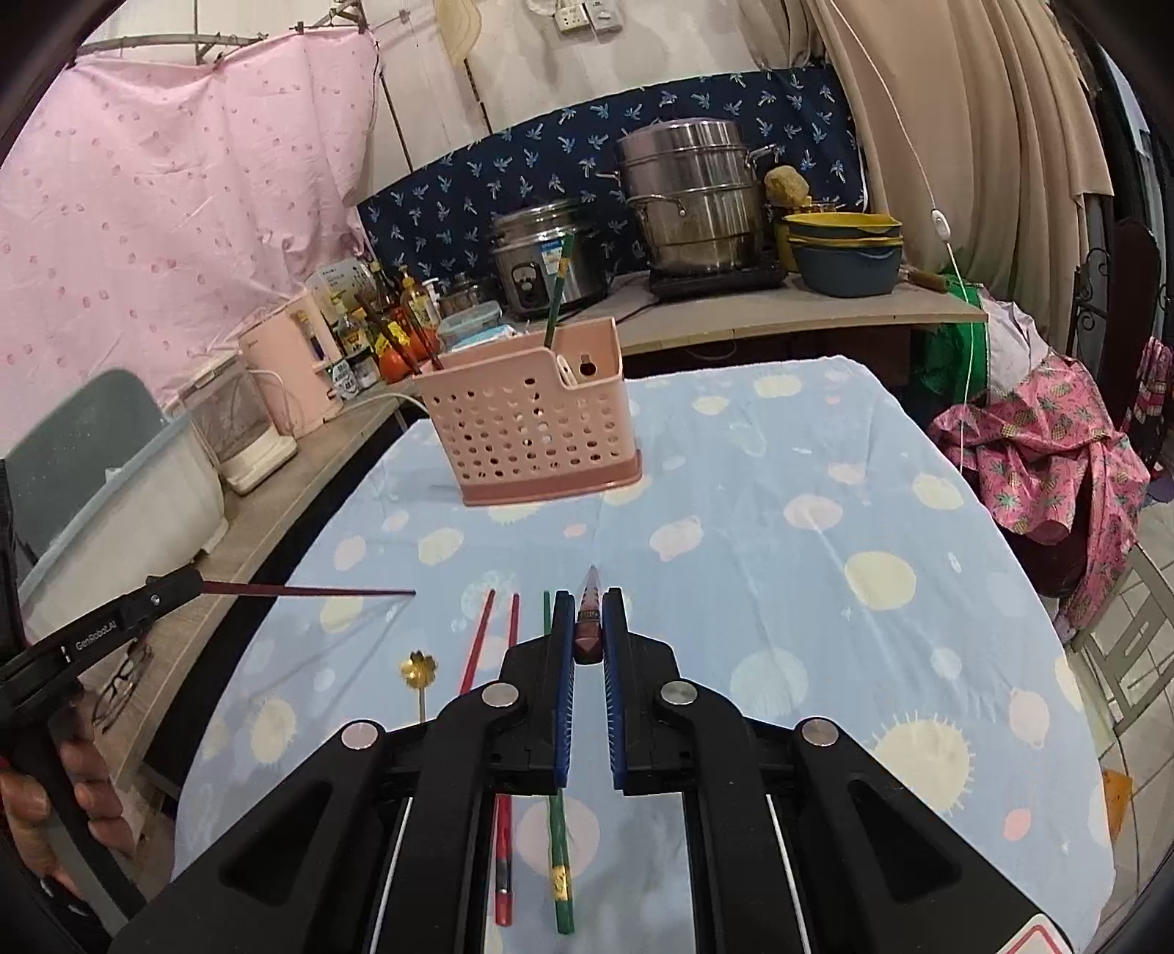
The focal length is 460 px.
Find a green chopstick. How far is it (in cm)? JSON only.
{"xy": [560, 859], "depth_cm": 17.3}
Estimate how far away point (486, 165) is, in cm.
98.2
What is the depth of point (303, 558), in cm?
46.2
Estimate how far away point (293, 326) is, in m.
0.662
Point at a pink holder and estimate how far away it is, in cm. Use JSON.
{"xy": [523, 435], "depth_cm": 40.1}
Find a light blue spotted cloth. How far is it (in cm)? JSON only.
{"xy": [813, 561], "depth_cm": 28.9}
